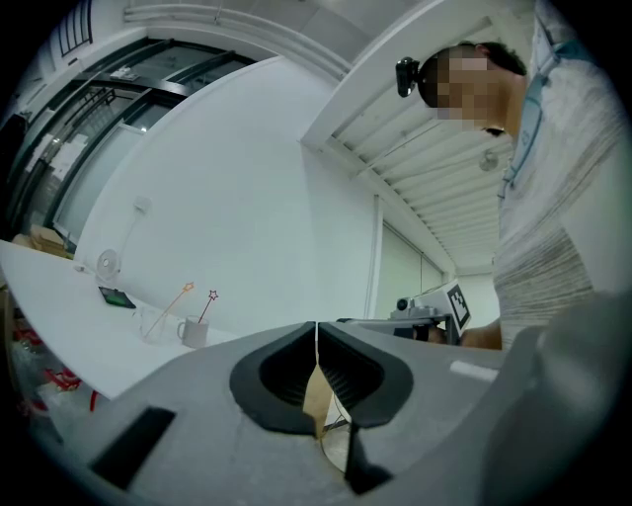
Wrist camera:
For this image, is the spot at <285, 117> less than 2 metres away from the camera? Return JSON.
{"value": true}
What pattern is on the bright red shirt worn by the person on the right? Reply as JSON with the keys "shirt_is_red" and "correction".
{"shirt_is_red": false, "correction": "The shirt is not bright red; it is light grey with a streaky, lined look."}
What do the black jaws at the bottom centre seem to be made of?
They seem to be made of rubber or a soft plastic.
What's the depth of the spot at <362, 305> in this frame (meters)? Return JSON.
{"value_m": 1.38}
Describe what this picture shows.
A fisheye view past black gripper jaws shows a white table with two cups holding thin sticks, a white wall, and a person standing at the right.
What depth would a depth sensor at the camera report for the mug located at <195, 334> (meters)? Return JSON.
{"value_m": 0.37}
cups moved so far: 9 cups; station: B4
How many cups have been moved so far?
9 cups
